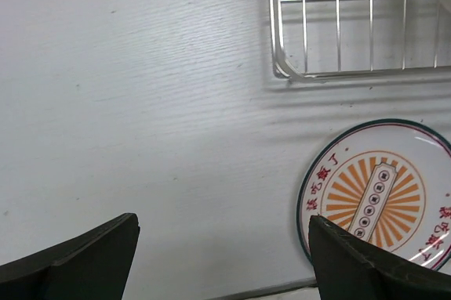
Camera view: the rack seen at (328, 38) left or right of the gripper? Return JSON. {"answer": "right"}
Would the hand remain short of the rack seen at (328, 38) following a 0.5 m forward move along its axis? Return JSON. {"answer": false}
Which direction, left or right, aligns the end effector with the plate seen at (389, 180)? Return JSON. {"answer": "right"}
